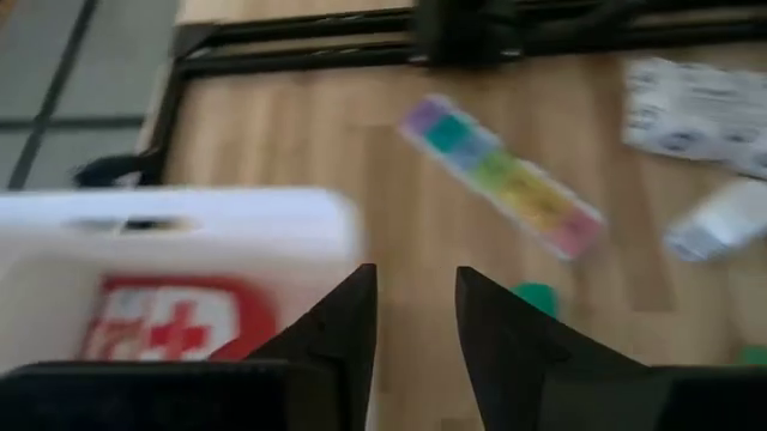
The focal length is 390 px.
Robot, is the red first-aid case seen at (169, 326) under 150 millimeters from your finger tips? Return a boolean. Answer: False
